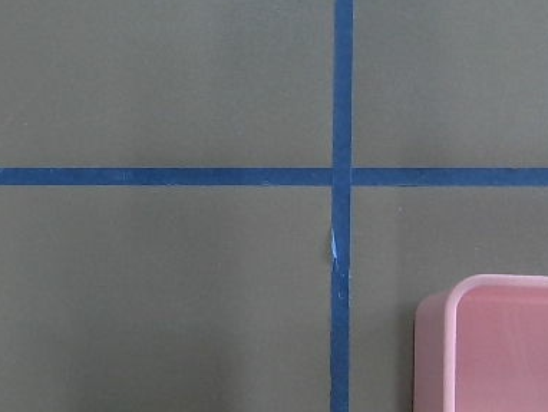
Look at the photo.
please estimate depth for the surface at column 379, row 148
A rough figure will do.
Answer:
About 365 millimeters
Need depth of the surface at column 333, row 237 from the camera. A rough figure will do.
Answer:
About 360 millimeters
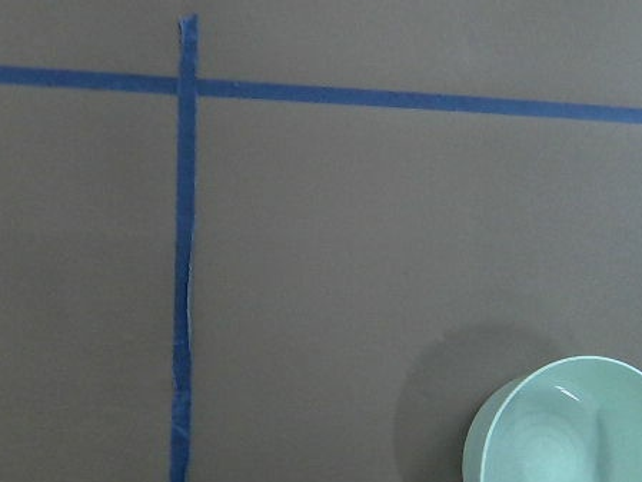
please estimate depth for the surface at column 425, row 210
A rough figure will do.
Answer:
About 371 millimeters
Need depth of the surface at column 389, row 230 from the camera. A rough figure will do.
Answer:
About 365 millimeters
